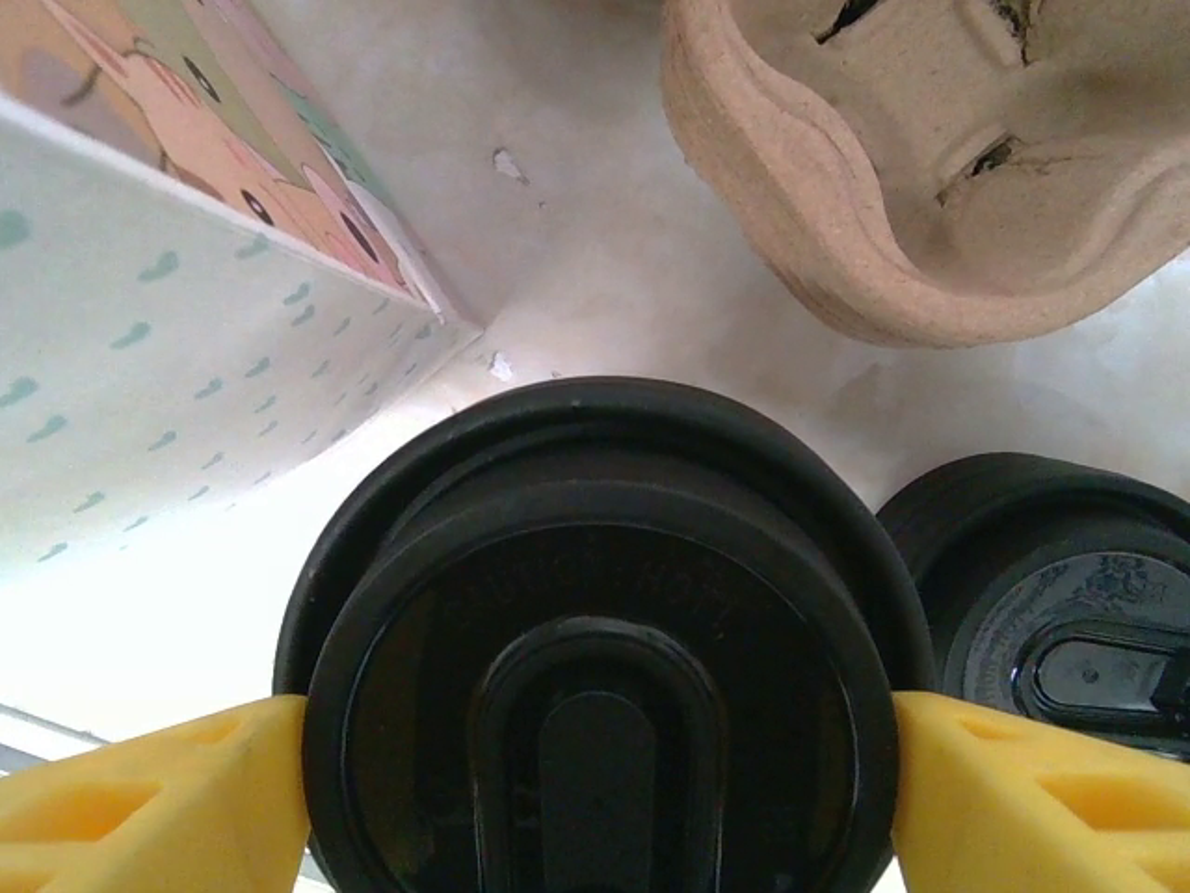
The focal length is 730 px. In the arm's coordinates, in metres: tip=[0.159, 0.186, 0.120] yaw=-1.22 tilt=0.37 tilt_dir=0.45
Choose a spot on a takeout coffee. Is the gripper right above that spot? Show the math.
Takeout coffee: at (605, 652)
Spot straight below the gripper: (600, 730)
Offset right in the picture ≈ 0.001 m
Offset up in the picture ≈ 0.015 m
Picture right, in the arm's axes = (cos(yaw), sin(yaw)) = (cos(-1.22), sin(-1.22)) = (0.344, -0.939)
Picture up, in the arm's axes = (-sin(yaw), cos(yaw)) = (0.939, 0.344)
Move = offset right × picture right + offset up × picture up = 0.001 × (0.344, -0.939) + 0.015 × (0.939, 0.344) = (0.014, 0.004) m
New position = tip + move = (0.159, 0.186) + (0.014, 0.004) = (0.173, 0.190) m
Distance to move = √(0.014² + 0.004²) = 0.015 m
Lined up (within 0.02 m)? 0.015 < 0.02, so yes
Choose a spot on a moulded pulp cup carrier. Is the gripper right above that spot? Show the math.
Moulded pulp cup carrier: at (912, 168)
Spot straight below the gripper: (600, 730)
Offset right in the picture ≈ 0.065 m
Offset up in the picture ≈ 0.091 m
Picture right, in the arm's axes = (cos(yaw), sin(yaw)) = (cos(-1.22), sin(-1.22)) = (0.344, -0.939)
Picture up, in the arm's axes = (-sin(yaw), cos(yaw)) = (0.939, 0.344)
Move = offset right × picture right + offset up × picture up = 0.065 × (0.344, -0.939) + 0.091 × (0.939, 0.344) = (0.108, -0.030) m
New position = tip + move = (0.159, 0.186) + (0.108, -0.030) = (0.267, 0.156) m
Distance to move = √(0.108² + (-0.030)²) = 0.112 m
Lined up (within 0.02 m)? 0.112 ≥ 0.02, so no
